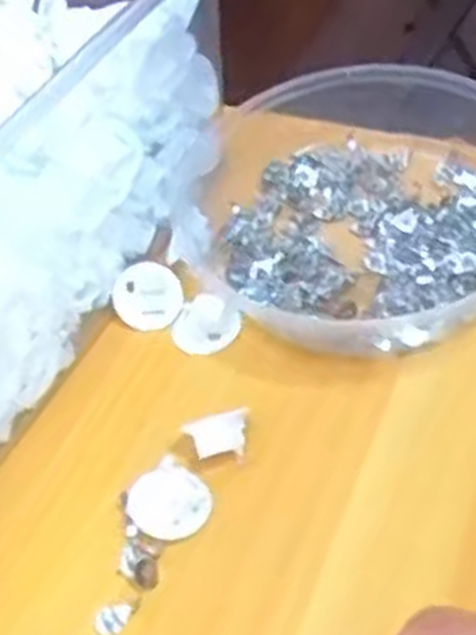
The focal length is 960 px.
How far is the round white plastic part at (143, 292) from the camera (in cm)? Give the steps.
Opposite edges: (110, 296), (184, 296)
Actual size ≈ 3.6 cm
Size in the image = 184 - 110 = 74 px
Distance from the camera = focal length * actual size / size in the image = 960 * 3.6 / 74 = 46.7 cm
